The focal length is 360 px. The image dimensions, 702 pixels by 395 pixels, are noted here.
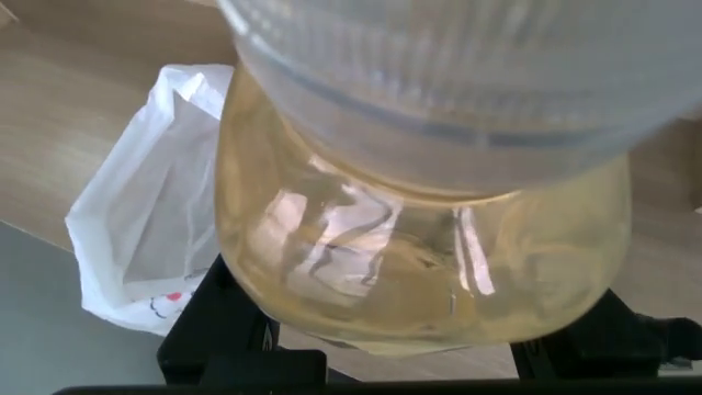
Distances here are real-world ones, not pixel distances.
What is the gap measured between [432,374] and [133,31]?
2.558 ft

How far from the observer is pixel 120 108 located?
0.596 m

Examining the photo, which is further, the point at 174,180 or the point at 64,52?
the point at 64,52

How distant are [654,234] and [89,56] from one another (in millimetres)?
953

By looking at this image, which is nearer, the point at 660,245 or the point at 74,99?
the point at 660,245

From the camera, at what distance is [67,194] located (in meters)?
0.530

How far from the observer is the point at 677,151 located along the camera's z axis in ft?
1.696

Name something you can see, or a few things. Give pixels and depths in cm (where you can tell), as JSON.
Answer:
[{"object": "bag", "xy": [148, 209], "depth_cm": 48.8}, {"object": "bottle", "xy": [427, 219]}]

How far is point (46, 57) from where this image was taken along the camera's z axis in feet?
2.158

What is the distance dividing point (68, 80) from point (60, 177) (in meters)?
0.205

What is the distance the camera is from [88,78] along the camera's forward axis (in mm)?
629

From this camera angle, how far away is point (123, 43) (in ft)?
2.184

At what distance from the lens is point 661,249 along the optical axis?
1.488 ft

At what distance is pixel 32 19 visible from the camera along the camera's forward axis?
704 millimetres

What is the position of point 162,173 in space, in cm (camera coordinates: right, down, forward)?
(-26.7, -3.1, 50.6)

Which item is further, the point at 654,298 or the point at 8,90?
the point at 8,90

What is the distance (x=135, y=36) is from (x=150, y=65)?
0.300 ft

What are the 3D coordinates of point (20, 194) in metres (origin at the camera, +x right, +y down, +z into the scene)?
(-0.500, -0.001, 0.534)
